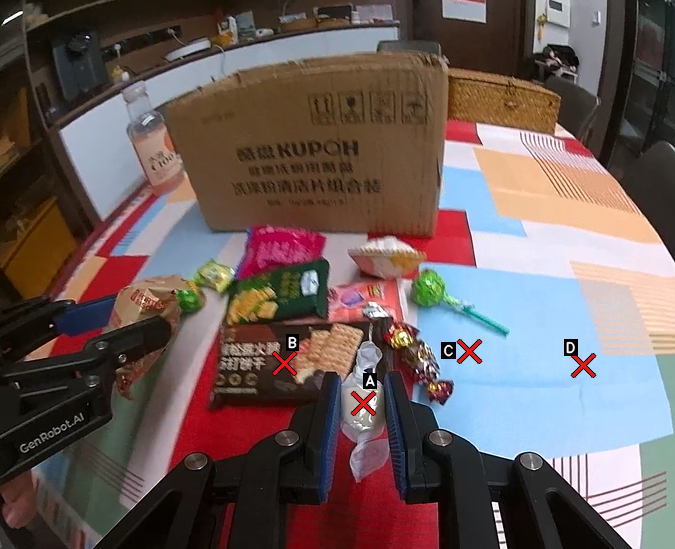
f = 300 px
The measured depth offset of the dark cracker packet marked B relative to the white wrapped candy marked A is 73 mm.
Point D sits 158 mm from the camera.
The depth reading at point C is 185 mm.
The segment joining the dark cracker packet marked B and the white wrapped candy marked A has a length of 84 mm.
